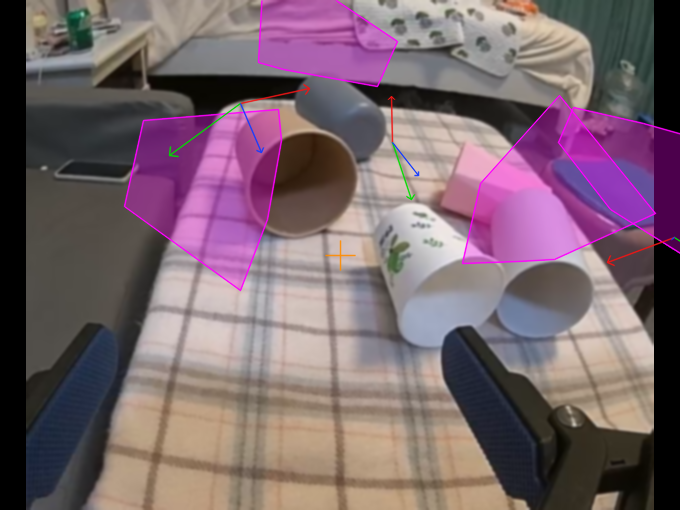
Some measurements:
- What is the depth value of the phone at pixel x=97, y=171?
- about 68.9cm
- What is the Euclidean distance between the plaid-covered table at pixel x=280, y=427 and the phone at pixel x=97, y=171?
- about 69.1cm
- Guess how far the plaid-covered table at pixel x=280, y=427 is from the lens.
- about 20.9cm
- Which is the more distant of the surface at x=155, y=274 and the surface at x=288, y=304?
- the surface at x=155, y=274
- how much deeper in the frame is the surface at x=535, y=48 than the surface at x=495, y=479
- about 117.4cm
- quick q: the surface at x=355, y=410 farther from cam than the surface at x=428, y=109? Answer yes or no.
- no
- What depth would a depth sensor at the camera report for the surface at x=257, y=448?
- about 19.8cm
